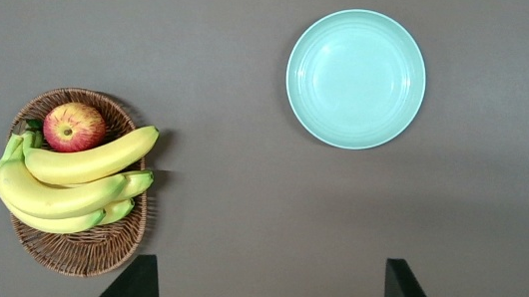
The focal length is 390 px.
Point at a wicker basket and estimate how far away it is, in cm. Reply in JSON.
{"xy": [95, 251], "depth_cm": 58.5}
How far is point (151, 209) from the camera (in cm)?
59.3
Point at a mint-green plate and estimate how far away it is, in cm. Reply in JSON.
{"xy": [356, 75], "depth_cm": 57.0}
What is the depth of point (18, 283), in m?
0.60
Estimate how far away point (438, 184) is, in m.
0.58
